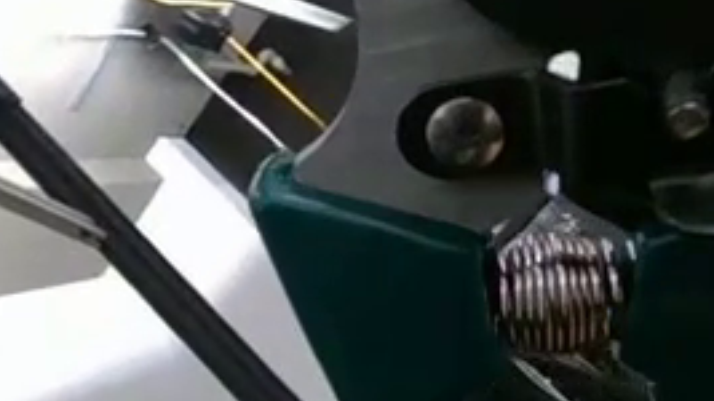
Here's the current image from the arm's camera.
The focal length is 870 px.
Operator: Ranking the surface at (447, 151) and the surface at (164, 9) by distance from the camera, which comes out farther?
A: the surface at (164, 9) B: the surface at (447, 151)
Robot: A
Operator: In this image, which is closer: the surface at (94, 118) or the surface at (434, 209)?
A: the surface at (434, 209) B: the surface at (94, 118)
Robot: A
Operator: Seen from the camera, which is farther off, the surface at (14, 255) or the surface at (619, 260)?
A: the surface at (619, 260) B: the surface at (14, 255)
Robot: B
Operator: Depth to the surface at (81, 6), please.
A: 9.38 m B: 3.17 m C: 16.14 m D: 5.45 m
Robot: B
